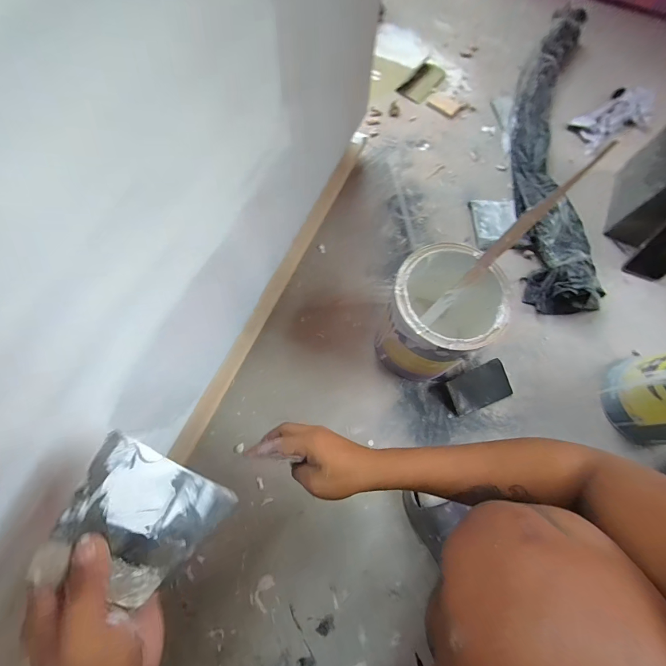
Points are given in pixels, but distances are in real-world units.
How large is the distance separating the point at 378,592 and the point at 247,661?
222 mm

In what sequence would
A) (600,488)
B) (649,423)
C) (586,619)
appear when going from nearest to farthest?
(586,619) → (600,488) → (649,423)

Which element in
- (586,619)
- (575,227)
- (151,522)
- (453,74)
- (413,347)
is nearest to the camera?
(586,619)

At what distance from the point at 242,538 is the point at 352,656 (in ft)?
0.800

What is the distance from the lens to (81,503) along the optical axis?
0.229 m

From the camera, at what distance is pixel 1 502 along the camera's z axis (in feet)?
0.828

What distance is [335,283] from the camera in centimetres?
70.0

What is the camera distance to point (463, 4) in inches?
44.29

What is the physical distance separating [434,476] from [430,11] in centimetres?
149.1

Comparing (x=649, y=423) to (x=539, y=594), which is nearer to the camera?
(x=539, y=594)

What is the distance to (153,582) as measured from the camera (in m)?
0.250

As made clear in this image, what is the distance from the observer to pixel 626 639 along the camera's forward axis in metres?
0.152

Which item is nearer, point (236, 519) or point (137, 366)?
point (137, 366)

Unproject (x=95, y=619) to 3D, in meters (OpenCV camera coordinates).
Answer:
(-0.149, 0.179, 0.206)

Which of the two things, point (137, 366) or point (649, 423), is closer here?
point (137, 366)

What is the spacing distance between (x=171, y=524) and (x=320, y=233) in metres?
0.608

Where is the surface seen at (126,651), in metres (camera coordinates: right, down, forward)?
(-0.134, 0.208, 0.213)

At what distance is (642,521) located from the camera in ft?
0.790

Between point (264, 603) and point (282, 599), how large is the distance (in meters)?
0.029

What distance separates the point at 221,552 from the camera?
1.774ft

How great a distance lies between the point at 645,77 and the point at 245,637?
148.4 cm

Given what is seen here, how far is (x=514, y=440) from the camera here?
14.51 inches

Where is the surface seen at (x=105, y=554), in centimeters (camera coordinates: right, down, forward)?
(-15.6, 15.2, 22.6)
